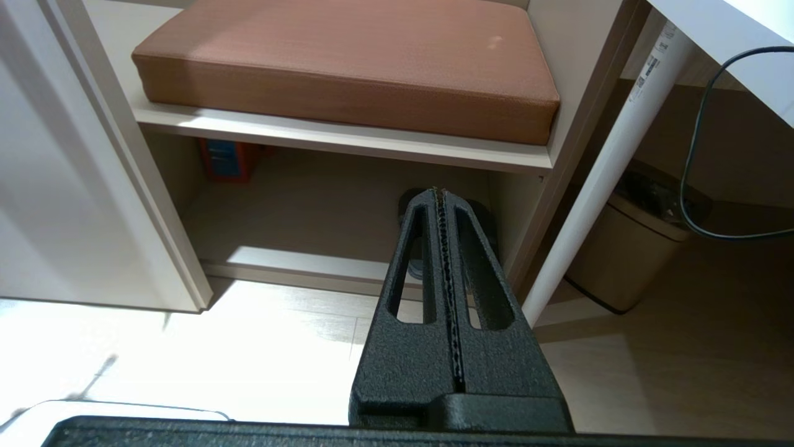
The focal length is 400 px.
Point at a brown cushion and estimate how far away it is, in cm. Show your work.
Location: (348, 56)
Edge pixels: (153, 32), (552, 77)
Size in the image = √((552 - 153)² + (77 - 32)²) = 402 px
Real size ≈ 67.8 cm
Distance from the camera = focal length × real size / size in the image = 400 × 67.8 / 402 = 67.5 cm
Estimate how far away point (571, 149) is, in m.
0.618
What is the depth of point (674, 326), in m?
0.967
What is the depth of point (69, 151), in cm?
59.1
